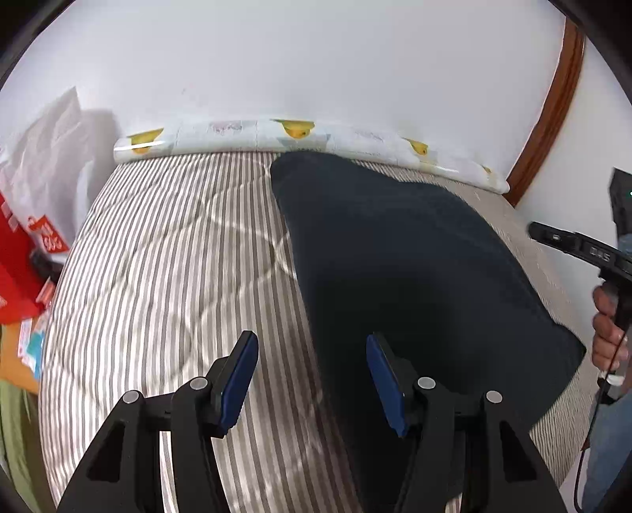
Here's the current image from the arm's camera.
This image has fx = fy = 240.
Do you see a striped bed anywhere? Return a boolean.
true
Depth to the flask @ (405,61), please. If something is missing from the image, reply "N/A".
N/A
